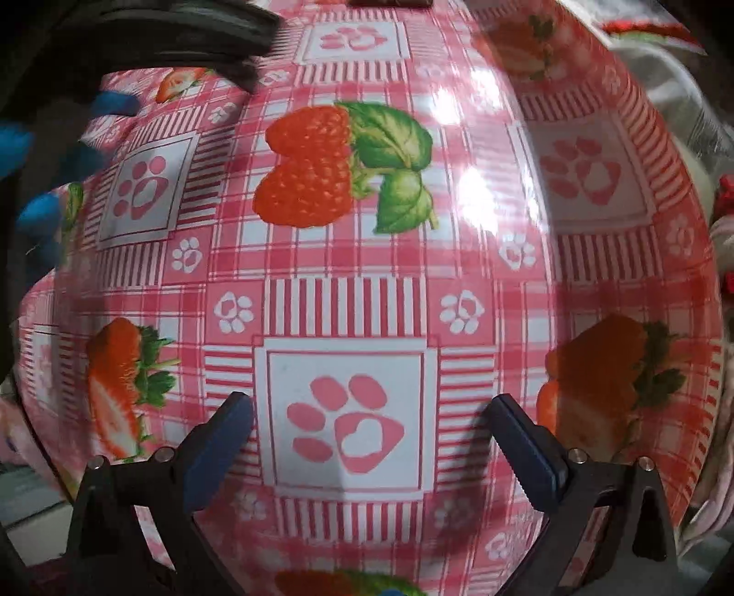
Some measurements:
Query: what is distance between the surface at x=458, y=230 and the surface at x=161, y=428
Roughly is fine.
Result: 17 centimetres.
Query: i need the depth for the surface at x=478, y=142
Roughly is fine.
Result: 12 centimetres.
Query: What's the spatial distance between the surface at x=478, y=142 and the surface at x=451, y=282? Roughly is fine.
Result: 8 centimetres.
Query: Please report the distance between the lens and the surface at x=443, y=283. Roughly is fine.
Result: 11 centimetres.
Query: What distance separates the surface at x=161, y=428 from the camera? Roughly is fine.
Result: 11 centimetres.
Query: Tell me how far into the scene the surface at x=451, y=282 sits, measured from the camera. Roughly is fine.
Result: 11 centimetres.
